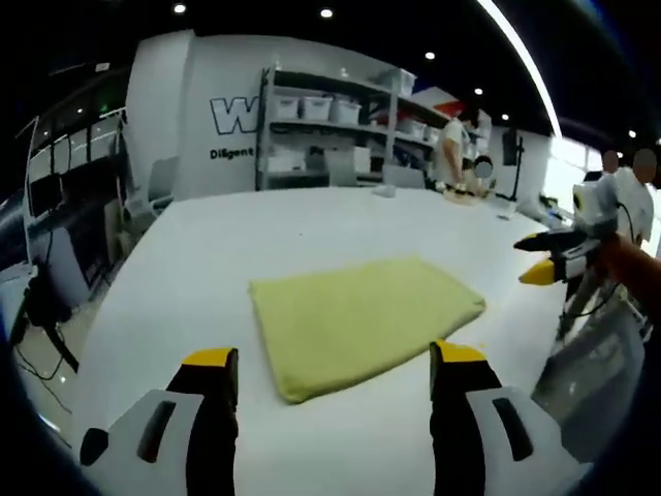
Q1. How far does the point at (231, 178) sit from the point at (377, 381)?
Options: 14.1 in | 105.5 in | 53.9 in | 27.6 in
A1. 105.5 in

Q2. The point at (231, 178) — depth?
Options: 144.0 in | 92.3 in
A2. 92.3 in

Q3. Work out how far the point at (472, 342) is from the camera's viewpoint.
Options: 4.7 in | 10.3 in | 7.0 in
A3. 10.3 in

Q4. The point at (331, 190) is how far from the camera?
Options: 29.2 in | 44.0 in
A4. 44.0 in

